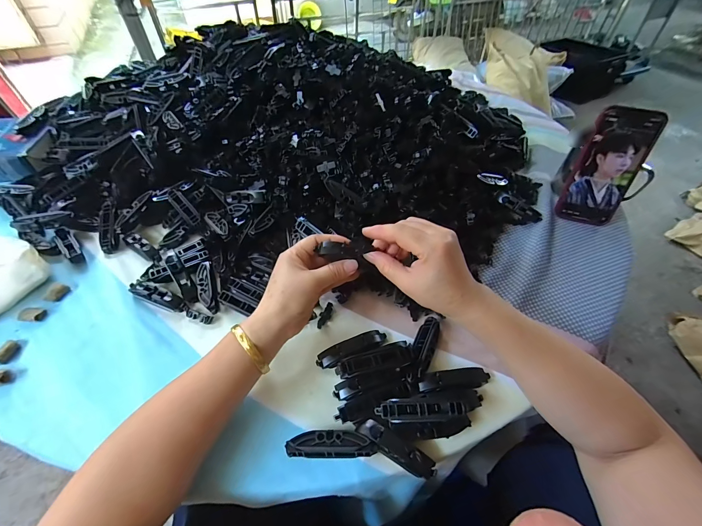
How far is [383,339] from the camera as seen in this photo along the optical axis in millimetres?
363

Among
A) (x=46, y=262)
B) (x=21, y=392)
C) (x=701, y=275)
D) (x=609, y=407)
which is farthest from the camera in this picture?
(x=701, y=275)

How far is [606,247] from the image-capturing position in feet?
1.50

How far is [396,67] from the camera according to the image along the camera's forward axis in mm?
555

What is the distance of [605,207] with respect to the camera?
478mm

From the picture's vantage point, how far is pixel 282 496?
0.28m

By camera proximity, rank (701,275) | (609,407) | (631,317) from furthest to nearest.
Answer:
(701,275) → (631,317) → (609,407)

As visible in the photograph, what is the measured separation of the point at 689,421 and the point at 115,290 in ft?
5.56

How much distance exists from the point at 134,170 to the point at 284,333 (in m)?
0.39

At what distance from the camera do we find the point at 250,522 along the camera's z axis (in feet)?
1.09

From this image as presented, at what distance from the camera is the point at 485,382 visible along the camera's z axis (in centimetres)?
32.8

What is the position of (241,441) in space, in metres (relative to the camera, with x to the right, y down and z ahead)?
(-0.101, 0.165, 0.294)

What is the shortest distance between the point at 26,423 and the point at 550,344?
0.51 metres

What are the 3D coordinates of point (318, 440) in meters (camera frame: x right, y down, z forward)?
(-0.029, 0.160, 0.286)

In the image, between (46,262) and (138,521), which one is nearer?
(138,521)

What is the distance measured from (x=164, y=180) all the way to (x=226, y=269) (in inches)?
8.86

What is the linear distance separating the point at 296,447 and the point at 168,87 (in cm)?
60.0

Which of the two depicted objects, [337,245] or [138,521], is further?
[337,245]

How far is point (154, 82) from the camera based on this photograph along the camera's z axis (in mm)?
546

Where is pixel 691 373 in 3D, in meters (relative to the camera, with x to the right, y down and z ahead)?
(1.258, 0.407, 1.171)

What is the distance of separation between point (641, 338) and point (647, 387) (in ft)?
0.65

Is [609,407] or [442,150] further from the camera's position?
[442,150]

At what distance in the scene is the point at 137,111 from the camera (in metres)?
0.55
